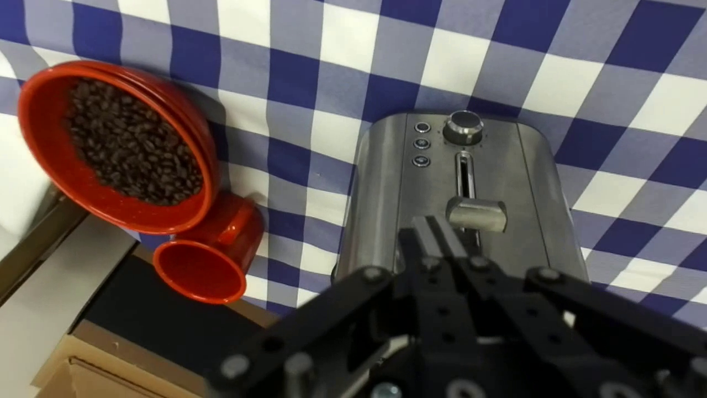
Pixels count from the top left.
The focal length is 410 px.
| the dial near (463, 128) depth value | 28.4 cm |
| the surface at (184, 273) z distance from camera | 42.8 cm |
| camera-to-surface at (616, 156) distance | 33.3 cm |
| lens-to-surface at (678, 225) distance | 36.6 cm |
